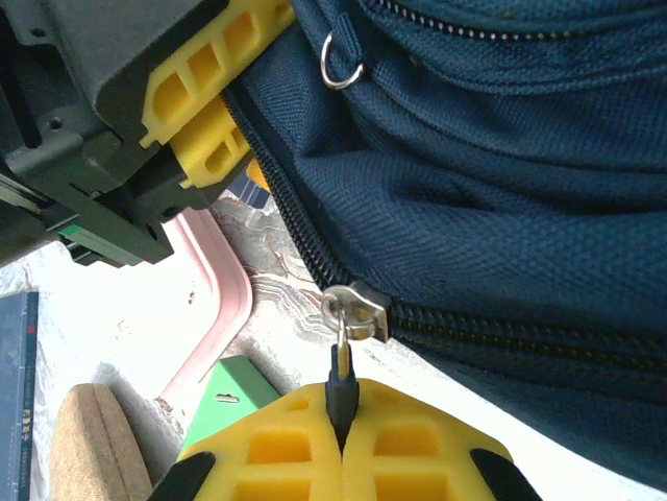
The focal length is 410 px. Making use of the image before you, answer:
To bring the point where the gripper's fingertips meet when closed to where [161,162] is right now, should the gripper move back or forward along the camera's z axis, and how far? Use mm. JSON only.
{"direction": "forward", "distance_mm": 22}

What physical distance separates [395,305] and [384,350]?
0.081m

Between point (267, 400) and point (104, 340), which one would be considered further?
point (104, 340)

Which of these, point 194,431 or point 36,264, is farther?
point 36,264

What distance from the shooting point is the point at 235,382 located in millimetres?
189

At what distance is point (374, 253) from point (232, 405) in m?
0.136

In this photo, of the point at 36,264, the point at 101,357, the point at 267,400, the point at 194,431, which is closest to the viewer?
the point at 267,400

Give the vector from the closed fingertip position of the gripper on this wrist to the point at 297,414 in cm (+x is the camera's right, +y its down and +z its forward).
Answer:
(-0.8, -0.5, -1.7)

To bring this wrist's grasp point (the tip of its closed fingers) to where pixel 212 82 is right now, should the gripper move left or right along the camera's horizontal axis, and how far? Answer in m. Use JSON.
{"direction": "left", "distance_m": 0.032}

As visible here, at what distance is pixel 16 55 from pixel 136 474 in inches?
8.44

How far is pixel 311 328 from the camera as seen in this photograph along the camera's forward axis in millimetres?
188

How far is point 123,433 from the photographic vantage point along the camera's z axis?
0.244 m

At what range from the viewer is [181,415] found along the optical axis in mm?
238

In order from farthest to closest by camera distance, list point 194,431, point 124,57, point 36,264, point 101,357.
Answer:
point 36,264, point 101,357, point 194,431, point 124,57

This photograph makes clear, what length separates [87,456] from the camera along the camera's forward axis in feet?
0.742

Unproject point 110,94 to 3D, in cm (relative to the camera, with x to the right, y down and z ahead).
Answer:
(-4.5, -3.2, 8.2)

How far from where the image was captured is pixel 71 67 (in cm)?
8.3

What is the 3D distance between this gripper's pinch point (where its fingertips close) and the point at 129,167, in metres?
0.075

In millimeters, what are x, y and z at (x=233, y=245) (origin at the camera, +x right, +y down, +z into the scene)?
(-55, -3, 223)

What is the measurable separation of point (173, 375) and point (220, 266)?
0.196ft

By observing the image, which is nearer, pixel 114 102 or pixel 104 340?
pixel 114 102

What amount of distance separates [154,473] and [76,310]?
0.160 m

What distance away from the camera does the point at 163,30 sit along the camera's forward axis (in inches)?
3.22

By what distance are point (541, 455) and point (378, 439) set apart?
0.088 metres

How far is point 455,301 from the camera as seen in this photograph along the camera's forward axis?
8.4 cm

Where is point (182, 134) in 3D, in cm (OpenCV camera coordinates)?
(-4.3, -3.3, 11.4)

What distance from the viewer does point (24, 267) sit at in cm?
41.3
